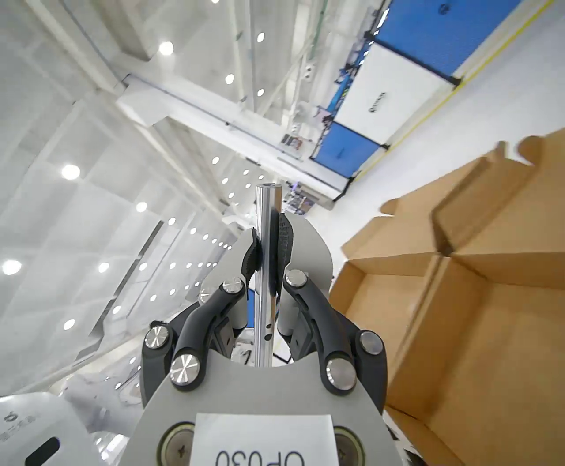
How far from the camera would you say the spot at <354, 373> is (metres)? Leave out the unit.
0.06
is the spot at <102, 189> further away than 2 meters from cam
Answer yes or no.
yes
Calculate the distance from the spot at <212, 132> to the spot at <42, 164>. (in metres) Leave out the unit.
2.13
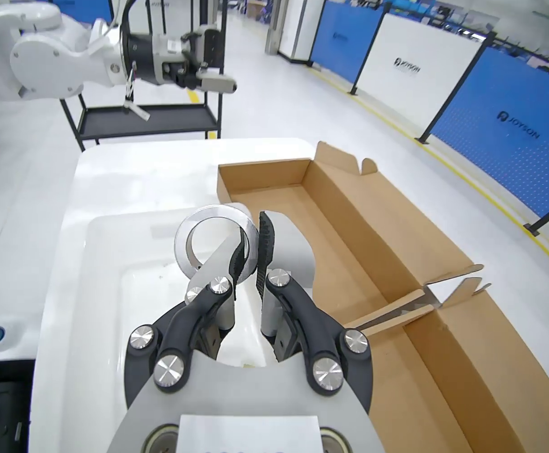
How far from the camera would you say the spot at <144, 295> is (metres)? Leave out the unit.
0.30
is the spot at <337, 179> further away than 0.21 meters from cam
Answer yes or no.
yes
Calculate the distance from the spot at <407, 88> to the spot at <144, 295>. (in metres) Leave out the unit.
3.02
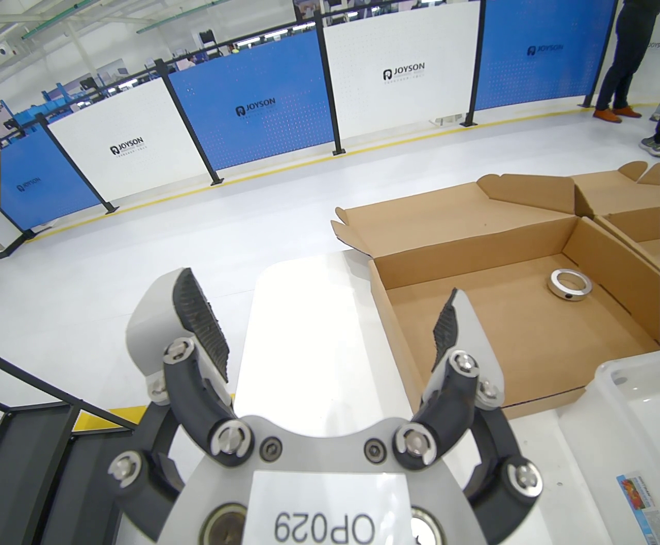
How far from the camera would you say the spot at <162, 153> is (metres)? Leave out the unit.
2.16
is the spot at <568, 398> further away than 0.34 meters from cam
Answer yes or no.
no
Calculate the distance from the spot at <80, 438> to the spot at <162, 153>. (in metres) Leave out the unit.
2.24
